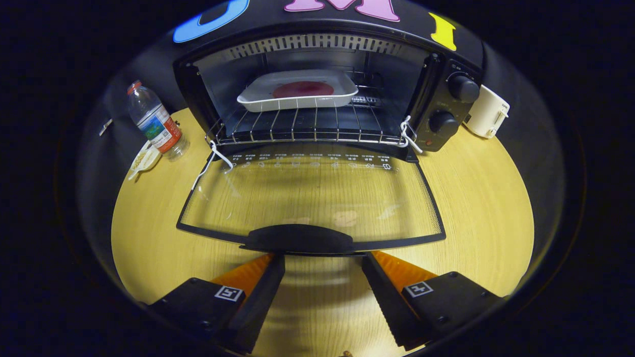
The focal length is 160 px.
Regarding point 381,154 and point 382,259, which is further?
point 381,154

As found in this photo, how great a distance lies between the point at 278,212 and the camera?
0.169 meters

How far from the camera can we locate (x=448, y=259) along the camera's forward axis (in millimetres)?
125

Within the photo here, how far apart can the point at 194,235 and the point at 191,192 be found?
0.074m

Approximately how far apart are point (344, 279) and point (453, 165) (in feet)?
0.869

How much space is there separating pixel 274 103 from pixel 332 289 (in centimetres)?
26.4

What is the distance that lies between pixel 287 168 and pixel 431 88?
0.664 ft

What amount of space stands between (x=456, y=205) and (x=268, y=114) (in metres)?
0.313

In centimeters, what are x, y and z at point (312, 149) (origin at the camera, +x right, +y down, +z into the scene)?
(-0.7, -4.4, 21.3)

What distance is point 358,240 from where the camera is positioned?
0.490 feet

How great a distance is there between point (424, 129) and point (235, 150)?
0.254m

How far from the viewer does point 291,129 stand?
0.186 metres

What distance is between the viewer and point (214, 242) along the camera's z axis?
0.477 feet

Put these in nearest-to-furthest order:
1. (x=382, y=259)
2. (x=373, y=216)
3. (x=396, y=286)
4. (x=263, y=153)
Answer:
(x=396, y=286) < (x=382, y=259) < (x=373, y=216) < (x=263, y=153)

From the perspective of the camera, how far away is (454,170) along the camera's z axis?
20.1cm

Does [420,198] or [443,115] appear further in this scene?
[420,198]

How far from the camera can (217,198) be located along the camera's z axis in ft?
0.588

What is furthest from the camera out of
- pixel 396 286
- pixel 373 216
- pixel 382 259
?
pixel 373 216

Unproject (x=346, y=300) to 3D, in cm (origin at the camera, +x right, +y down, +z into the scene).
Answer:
(2.8, 14.2, 11.8)

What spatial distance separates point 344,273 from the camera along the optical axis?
13.4 cm

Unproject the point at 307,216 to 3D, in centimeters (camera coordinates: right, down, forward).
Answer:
(-1.0, 4.5, 16.6)

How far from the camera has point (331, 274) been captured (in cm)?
13.4
